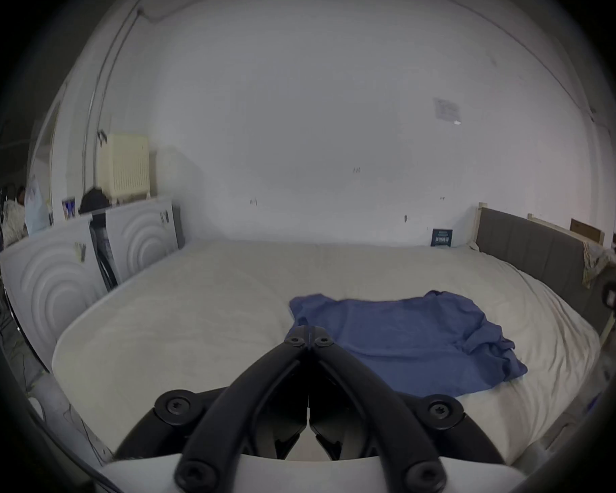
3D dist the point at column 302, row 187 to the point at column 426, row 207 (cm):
82
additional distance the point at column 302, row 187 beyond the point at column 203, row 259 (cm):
26
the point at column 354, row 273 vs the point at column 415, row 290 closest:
point at column 415, row 290
